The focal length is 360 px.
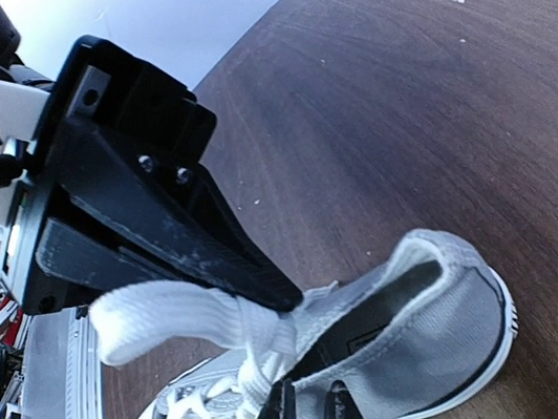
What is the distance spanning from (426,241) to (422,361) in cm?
4.0

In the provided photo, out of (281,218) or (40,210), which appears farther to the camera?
(281,218)

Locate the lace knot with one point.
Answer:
(267, 347)

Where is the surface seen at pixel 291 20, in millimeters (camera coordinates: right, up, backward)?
(13, 253, -432)

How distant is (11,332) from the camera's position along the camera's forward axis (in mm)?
761

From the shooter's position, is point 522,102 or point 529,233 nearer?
point 529,233

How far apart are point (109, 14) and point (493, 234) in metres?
0.620

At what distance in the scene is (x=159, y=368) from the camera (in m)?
0.282

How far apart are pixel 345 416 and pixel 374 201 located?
0.493 feet

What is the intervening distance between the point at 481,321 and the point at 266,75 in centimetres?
36.1

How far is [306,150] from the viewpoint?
27.3 cm

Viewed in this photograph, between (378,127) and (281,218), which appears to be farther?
(281,218)

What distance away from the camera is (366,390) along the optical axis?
10.7 cm

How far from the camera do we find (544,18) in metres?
0.164

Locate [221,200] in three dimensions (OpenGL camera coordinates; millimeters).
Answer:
(-22, 4, -135)

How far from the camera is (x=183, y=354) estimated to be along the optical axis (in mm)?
267

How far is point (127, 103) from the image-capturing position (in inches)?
4.65

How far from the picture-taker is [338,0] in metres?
0.368
